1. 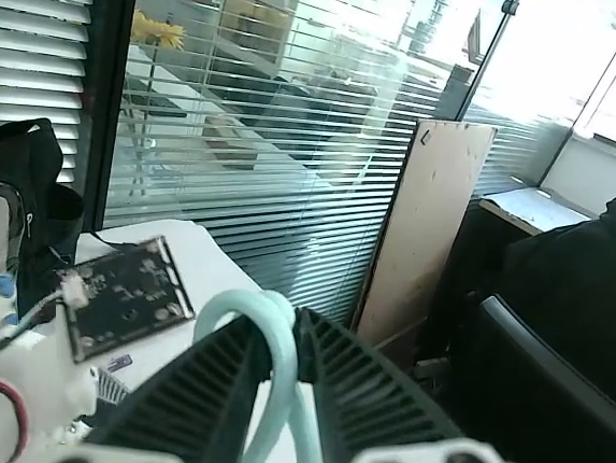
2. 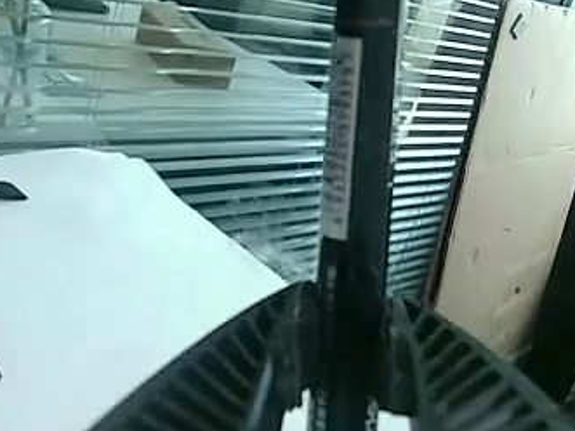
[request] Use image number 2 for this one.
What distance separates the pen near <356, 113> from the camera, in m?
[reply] About 0.12 m
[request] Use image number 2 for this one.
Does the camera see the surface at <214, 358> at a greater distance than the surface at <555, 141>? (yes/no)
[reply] No
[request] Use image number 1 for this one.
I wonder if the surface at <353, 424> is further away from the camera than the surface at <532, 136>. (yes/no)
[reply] No
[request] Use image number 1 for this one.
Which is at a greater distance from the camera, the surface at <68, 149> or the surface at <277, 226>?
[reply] The surface at <277, 226>
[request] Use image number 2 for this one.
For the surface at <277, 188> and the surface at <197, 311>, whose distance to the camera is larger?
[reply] The surface at <277, 188>
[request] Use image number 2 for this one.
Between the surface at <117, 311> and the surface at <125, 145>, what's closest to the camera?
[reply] The surface at <117, 311>
